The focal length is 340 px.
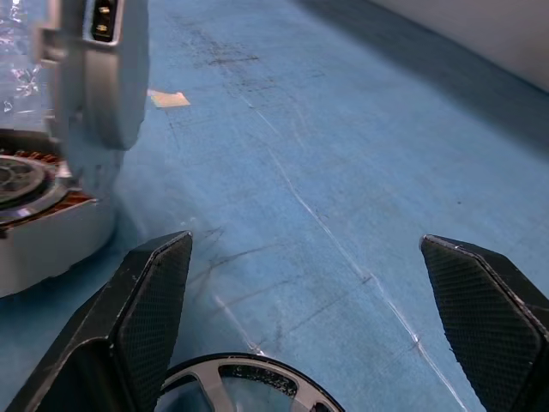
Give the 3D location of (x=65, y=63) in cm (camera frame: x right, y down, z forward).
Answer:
(-5.5, -3.9, 9.1)

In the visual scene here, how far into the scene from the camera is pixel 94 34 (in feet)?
0.309

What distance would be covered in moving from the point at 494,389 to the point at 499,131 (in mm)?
334

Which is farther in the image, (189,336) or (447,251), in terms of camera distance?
(189,336)

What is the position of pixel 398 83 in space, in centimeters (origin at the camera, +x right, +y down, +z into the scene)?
(13.6, -13.2, 35.8)

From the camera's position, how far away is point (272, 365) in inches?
4.88

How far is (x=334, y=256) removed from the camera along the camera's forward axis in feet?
0.596

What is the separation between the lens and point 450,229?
0.215 m

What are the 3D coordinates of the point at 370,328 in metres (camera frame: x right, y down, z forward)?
(0.046, 0.056, 0.157)

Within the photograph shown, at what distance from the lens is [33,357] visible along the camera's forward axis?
0.400 ft

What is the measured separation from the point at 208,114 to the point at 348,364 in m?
0.188

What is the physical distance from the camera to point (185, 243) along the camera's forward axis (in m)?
0.095

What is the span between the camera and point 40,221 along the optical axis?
117 mm

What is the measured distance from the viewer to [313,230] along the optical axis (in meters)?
0.192

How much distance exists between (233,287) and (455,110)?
1.007 feet

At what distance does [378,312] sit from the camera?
0.163 meters

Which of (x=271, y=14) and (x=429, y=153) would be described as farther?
(x=271, y=14)

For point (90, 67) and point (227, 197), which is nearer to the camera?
point (90, 67)

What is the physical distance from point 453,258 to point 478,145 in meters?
0.264

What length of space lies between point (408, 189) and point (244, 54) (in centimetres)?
20.7

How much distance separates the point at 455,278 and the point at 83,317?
3.34 inches

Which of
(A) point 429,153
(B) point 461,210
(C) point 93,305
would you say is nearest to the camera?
(C) point 93,305

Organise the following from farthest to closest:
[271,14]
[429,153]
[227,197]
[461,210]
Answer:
[271,14] > [429,153] > [461,210] > [227,197]
